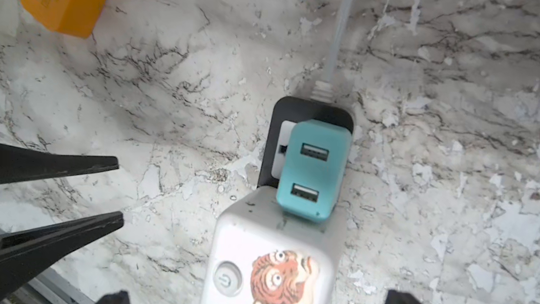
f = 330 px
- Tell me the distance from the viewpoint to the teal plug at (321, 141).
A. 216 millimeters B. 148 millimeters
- B.
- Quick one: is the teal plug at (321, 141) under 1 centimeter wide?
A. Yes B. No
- B.
